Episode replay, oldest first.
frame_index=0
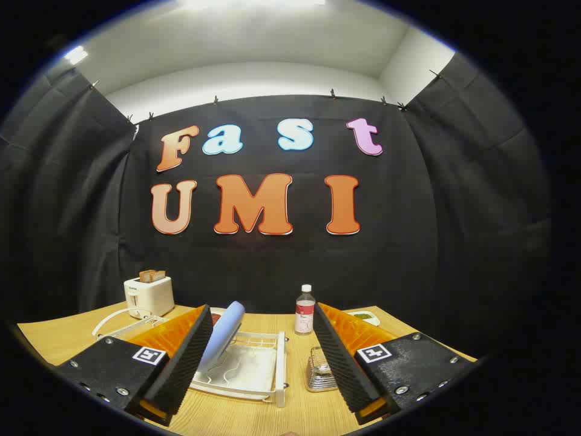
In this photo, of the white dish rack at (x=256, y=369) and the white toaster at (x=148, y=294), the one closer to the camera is the white dish rack.
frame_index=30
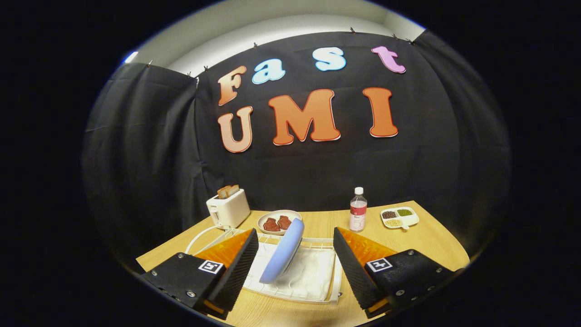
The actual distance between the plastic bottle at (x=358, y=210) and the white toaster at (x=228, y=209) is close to 48.7 centimetres.
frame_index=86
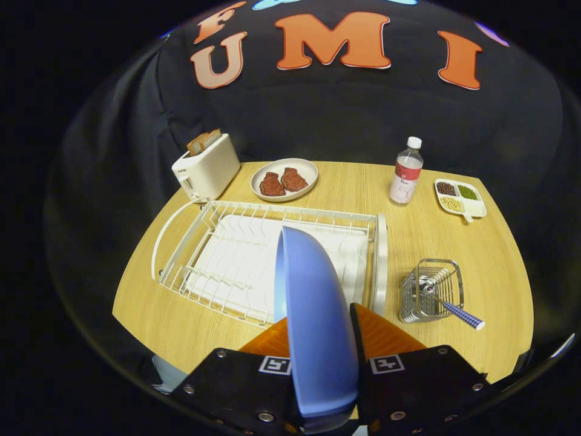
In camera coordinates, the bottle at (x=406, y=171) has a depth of 34.9 centimetres.
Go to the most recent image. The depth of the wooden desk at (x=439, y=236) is 34.2 centimetres.
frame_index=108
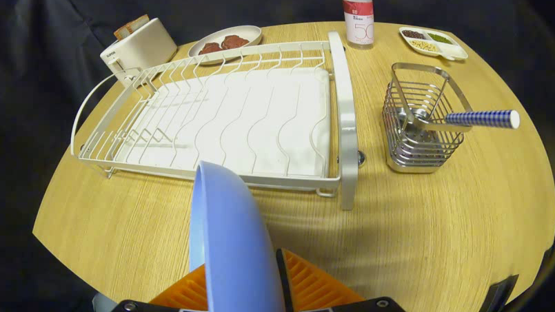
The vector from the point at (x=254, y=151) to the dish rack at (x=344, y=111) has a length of 14.9 centimetres.
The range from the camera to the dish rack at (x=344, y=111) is 15.4 centimetres.
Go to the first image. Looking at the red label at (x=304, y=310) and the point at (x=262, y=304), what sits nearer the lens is the red label at (x=304, y=310).
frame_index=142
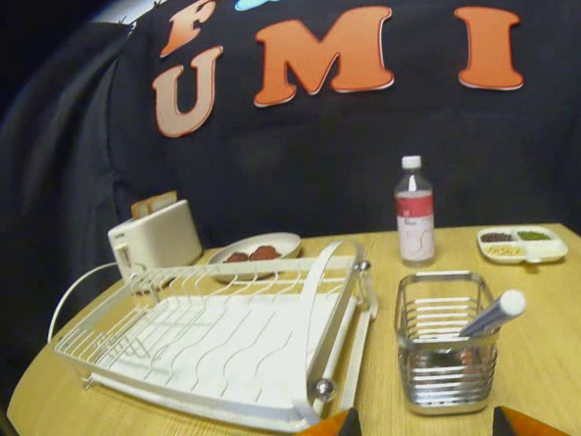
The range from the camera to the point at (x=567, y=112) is 50.8 centimetres.
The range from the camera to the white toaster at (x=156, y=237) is 62.6 centimetres.
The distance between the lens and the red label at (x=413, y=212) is 44.1 centimetres.
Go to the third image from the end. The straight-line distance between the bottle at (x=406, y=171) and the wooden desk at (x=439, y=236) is 18.1 centimetres.
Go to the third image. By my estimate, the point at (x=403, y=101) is 42.1 centimetres from the camera.
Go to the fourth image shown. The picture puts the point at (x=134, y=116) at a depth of 39.1 centimetres.
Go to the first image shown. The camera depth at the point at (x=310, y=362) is 29.2 centimetres.
